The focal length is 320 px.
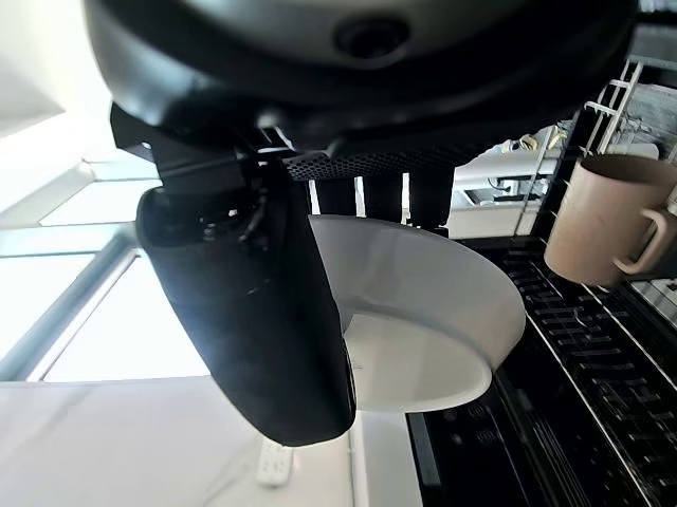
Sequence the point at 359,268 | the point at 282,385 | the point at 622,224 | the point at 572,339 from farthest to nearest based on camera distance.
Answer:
the point at 572,339, the point at 622,224, the point at 359,268, the point at 282,385

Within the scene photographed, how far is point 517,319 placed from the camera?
0.432 feet

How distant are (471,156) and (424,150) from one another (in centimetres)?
3.0

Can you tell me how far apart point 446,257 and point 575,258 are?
26.2cm

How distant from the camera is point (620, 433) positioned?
0.998ft

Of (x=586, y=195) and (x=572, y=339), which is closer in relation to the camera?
(x=586, y=195)

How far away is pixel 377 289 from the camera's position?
0.11 metres

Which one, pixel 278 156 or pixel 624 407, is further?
pixel 624 407

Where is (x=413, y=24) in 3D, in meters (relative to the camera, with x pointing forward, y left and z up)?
(0.039, -0.009, 0.029)

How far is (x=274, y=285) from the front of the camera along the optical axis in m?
0.06

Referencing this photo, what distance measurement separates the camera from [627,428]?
30.6 centimetres

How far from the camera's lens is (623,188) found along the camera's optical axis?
244 mm

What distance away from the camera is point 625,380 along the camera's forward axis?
1.107ft

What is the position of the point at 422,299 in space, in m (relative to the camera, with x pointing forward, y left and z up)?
(0.112, -0.030, -0.012)

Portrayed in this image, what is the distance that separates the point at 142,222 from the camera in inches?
2.37

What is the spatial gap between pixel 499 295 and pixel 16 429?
1258 millimetres

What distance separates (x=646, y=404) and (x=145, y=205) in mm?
455

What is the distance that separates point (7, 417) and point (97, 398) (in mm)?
239

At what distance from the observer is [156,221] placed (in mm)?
60

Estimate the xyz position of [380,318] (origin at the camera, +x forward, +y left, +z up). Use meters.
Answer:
(0.110, -0.015, -0.018)

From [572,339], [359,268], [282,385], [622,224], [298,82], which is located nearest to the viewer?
[298,82]

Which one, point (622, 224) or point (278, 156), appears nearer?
point (278, 156)

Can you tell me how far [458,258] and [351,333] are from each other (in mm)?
49
